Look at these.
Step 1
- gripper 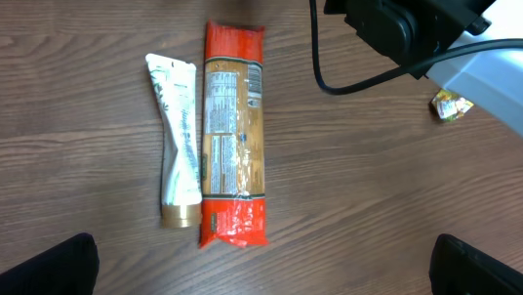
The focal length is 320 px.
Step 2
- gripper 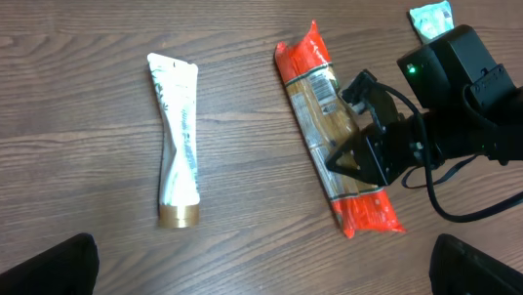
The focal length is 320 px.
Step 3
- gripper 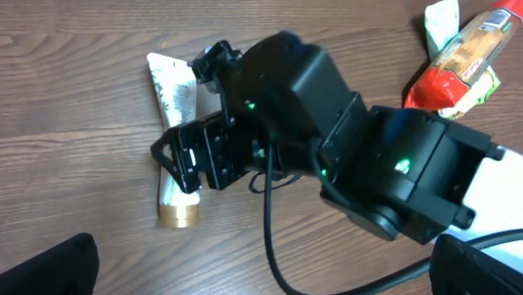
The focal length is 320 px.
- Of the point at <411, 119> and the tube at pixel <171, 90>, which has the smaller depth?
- The point at <411, 119>.
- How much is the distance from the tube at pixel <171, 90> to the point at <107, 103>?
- Approx. 9.2 centimeters.
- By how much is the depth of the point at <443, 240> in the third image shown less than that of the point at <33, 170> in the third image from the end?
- 28.2 centimeters.
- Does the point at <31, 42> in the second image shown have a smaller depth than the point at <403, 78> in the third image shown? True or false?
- True.
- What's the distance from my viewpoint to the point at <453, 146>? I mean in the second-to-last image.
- Approx. 31.9 centimeters.
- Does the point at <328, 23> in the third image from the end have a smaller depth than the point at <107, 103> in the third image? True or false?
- False.
